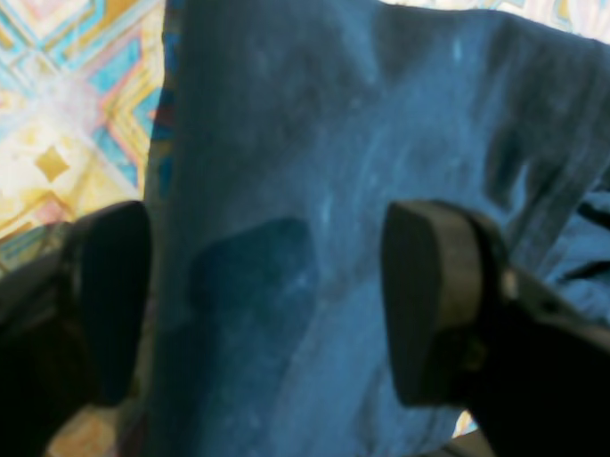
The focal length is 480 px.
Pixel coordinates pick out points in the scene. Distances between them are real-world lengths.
Q: Quick check: how far is the point at (17, 240) from the point at (50, 241)?
A: 9 mm
Q: The point at (1, 14) is how far from the camera?
[A] 41 mm [B] 73 mm [C] 132 mm
A: [C] 132 mm
Q: I want to know how far the point at (192, 307) is from the camera.
[A] 88 mm [B] 30 mm [C] 153 mm [D] 51 mm
A: [C] 153 mm
Q: From the point at (230, 225), how far is the point at (1, 14)?
[A] 42 mm [B] 85 mm
A: [B] 85 mm
Q: how far away is the point at (230, 225) from the camera in this shot
[A] 449 mm [B] 146 mm [C] 83 mm [D] 256 mm
A: [B] 146 mm
Q: Camera distance of the point at (17, 240)?
[A] 269 mm [B] 137 mm [C] 529 mm
A: [B] 137 mm
Q: How far away does the point at (92, 148) sit from the point where this was shot?
[A] 147 mm [B] 288 mm
A: [A] 147 mm
